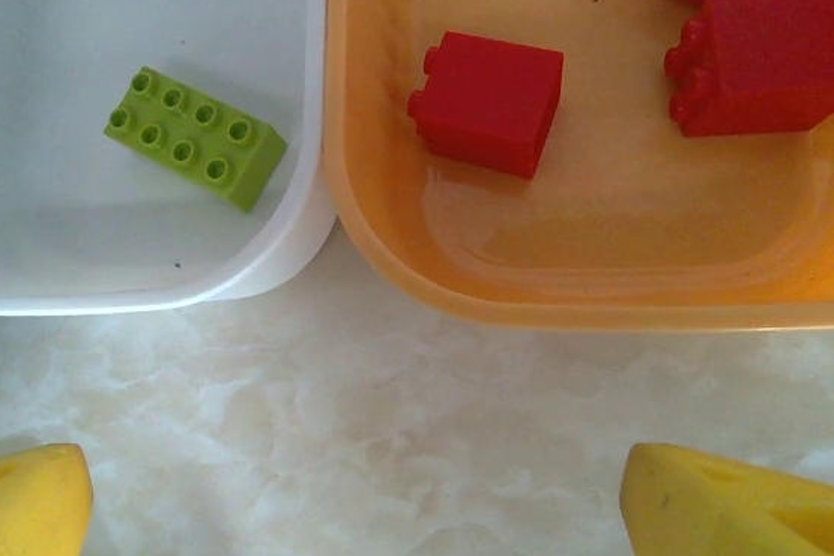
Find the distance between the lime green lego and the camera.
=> 21.7 centimeters
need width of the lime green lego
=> 3.0 centimeters
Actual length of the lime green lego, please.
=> 6.5 centimeters
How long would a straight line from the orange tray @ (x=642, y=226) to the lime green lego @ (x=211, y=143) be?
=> 15.2 centimeters
